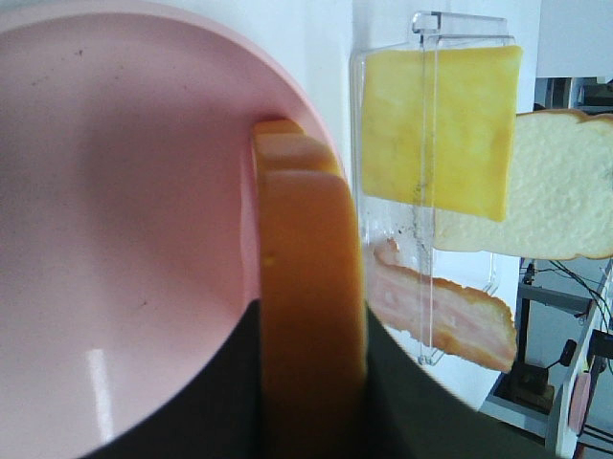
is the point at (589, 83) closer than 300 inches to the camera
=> yes
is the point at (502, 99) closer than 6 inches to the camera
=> no
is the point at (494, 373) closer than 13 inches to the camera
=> no
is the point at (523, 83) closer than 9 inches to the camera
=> no
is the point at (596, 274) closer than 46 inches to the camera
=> no
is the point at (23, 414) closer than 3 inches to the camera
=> no
